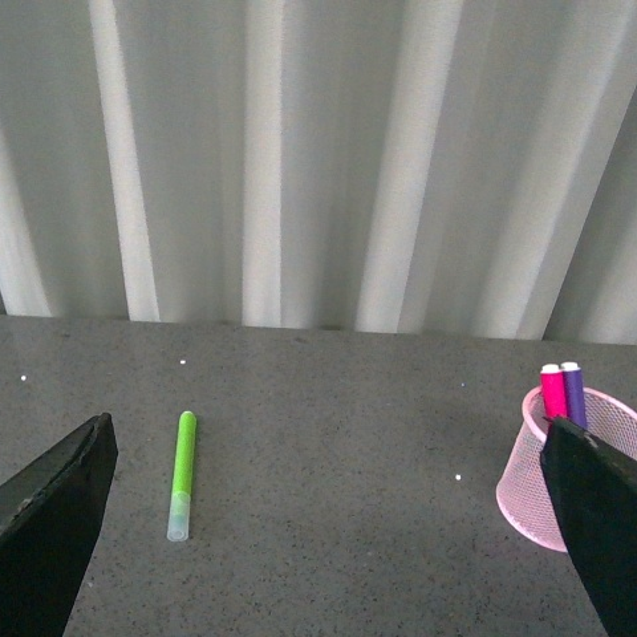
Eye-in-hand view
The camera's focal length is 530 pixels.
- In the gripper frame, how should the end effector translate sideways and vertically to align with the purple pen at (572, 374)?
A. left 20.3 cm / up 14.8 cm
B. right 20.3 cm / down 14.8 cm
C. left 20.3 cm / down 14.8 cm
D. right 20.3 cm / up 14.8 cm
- B
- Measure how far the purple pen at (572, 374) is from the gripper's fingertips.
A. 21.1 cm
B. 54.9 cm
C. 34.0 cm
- C
